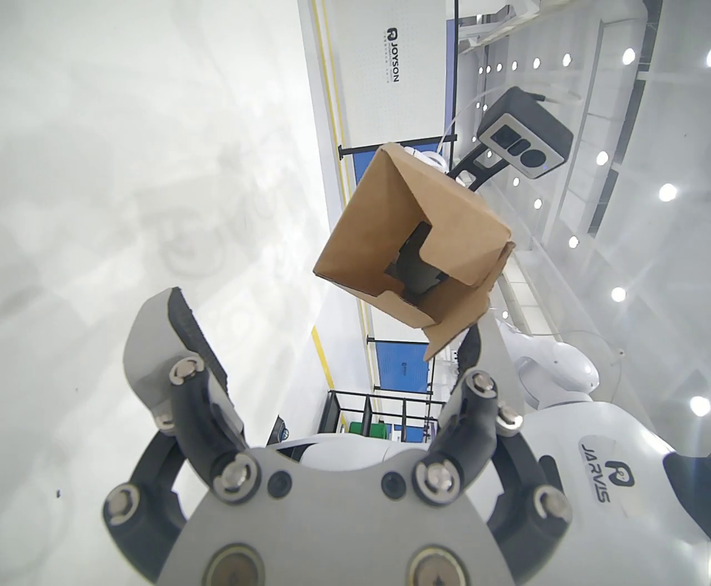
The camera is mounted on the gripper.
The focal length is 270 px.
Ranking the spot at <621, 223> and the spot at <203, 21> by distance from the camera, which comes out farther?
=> The spot at <621, 223>
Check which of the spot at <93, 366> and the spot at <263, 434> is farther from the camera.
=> The spot at <263, 434>
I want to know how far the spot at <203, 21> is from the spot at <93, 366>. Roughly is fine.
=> 33 cm
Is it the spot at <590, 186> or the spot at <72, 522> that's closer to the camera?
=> The spot at <72, 522>
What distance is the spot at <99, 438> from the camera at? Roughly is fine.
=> 17 cm
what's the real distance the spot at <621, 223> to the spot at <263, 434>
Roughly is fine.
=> 546 cm
